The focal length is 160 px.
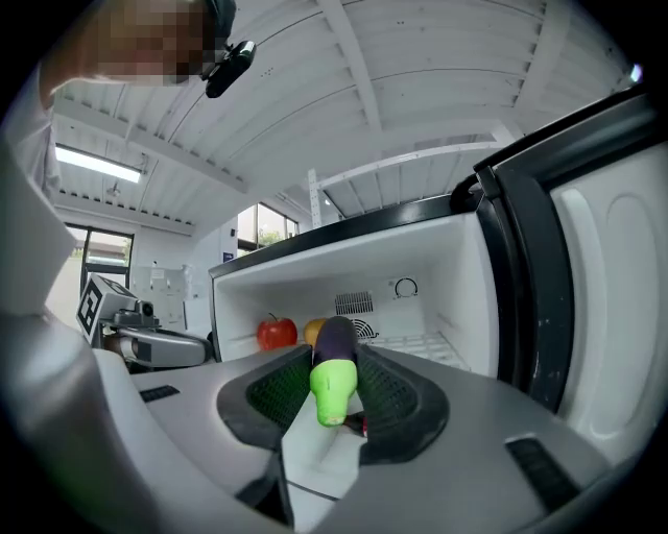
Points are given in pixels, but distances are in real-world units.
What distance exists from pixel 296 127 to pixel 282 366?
198.8 centimetres

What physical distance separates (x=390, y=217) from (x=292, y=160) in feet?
6.838

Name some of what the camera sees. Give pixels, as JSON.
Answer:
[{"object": "white wire shelf", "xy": [430, 345]}]

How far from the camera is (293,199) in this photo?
522.4 centimetres

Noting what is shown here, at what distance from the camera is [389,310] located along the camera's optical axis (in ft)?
1.044

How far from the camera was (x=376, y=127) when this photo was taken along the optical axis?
1222 millimetres

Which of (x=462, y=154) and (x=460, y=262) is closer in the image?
(x=460, y=262)

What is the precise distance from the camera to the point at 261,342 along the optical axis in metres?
0.258

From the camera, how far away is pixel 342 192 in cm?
102.1

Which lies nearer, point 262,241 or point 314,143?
point 314,143

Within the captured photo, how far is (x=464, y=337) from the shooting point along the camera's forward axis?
0.451ft

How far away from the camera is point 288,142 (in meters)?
1.473

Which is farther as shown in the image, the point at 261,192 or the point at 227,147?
the point at 261,192

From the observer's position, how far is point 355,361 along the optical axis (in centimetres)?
10.1

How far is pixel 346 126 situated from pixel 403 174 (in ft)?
3.606

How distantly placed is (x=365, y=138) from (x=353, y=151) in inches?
8.02

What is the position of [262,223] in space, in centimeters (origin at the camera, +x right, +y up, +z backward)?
(-237.3, 141.9, -482.3)

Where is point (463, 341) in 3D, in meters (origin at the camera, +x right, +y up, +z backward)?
(0.147, -0.085, -0.140)
